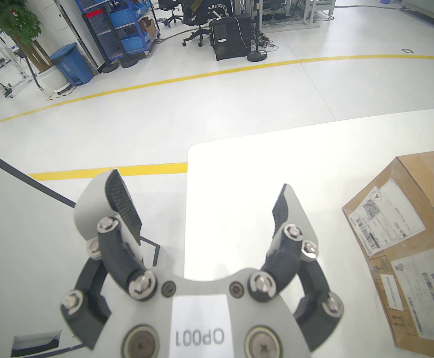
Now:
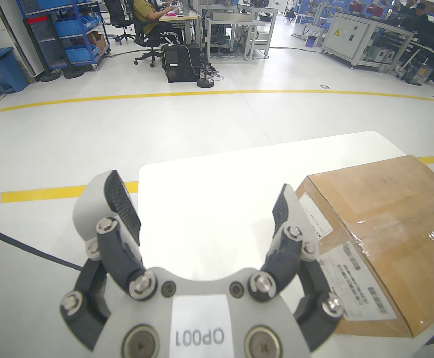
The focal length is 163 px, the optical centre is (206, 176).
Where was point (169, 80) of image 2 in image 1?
[218, 58]
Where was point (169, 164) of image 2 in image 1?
[217, 144]
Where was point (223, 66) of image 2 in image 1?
[277, 34]
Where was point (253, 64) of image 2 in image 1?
[314, 27]
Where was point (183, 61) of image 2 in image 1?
[232, 34]
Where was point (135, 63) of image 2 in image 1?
[184, 44]
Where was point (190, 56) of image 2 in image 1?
[239, 27]
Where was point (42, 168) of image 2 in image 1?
[109, 150]
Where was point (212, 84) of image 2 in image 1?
[265, 56]
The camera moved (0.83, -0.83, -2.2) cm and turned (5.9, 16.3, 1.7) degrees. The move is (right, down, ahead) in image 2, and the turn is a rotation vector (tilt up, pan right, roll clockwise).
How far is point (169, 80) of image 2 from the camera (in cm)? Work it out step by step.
In image 1: (218, 58)
Lens distortion: small
Without the rotation = (218, 58) rotated by (-5.9, -16.3, -1.7) degrees = (169, 80)
Shift in x = 169 − 169 = 0 px, too small to triangulate
Depth ≈ 231.4 cm
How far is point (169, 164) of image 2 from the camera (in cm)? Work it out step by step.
In image 1: (217, 144)
Lens distortion: small
Without the rotation = (217, 144) rotated by (-5.9, -16.3, -1.7) degrees = (169, 161)
Shift in y = 161 − 164 = -3 px, too small to triangulate
Depth ≈ 52.2 cm
